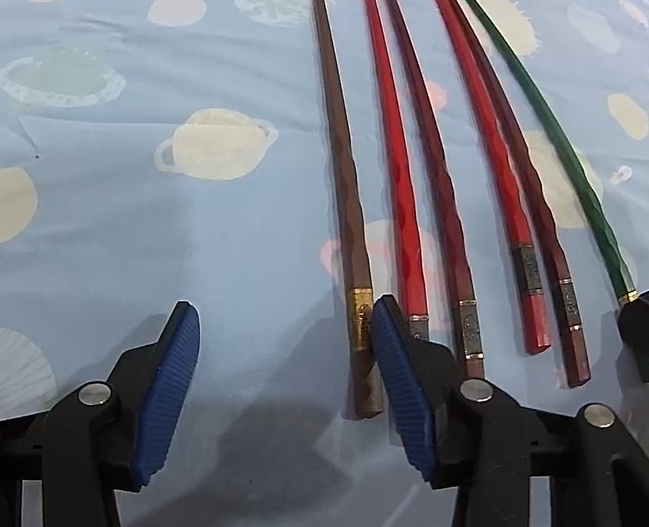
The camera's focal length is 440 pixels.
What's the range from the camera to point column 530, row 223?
16.5 cm
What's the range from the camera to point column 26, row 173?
13.7 cm
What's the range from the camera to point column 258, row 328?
13.4 cm
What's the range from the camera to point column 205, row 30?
17.7 cm
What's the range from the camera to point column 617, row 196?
17.9 cm
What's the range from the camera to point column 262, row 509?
11.4 cm
